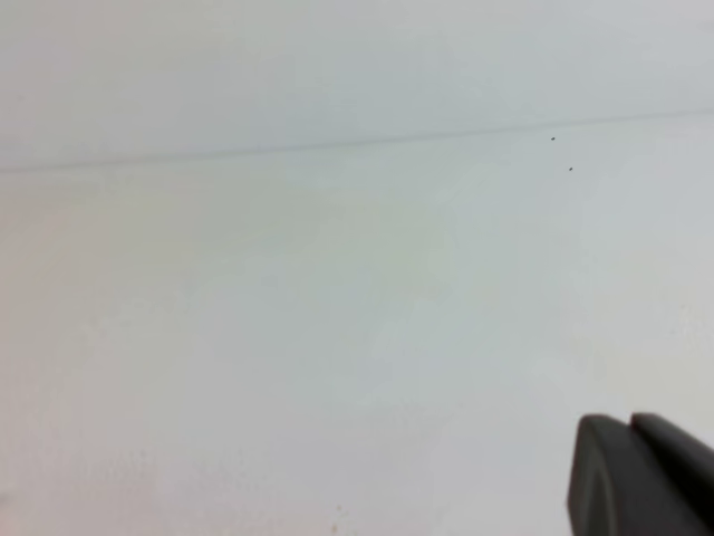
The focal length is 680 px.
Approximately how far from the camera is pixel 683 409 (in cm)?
32.5

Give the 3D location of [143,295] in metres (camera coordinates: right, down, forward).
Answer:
(-0.119, 0.004, 0.402)

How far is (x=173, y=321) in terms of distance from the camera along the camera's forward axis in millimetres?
381

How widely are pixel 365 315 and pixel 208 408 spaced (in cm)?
10.4

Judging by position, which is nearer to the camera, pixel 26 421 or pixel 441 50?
pixel 26 421

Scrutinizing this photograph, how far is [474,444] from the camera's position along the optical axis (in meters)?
0.310

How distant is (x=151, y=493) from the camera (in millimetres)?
290

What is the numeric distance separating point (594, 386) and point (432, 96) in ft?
0.951

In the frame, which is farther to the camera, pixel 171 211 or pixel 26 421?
pixel 171 211

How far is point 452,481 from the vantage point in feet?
0.963

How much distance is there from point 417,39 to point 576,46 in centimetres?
12.5

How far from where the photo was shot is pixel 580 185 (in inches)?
19.77

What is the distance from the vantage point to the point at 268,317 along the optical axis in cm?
38.6

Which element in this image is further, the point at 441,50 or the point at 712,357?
the point at 441,50

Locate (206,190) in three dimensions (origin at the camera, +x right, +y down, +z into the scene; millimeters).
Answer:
(-103, -73, 506)

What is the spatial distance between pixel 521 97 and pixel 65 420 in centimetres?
41.6

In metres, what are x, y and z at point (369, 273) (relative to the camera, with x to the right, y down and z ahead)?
(0.015, -0.009, 0.418)

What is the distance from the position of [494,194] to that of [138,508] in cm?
32.8

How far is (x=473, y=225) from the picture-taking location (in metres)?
0.462

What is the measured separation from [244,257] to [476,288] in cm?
14.7

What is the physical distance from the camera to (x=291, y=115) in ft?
1.765
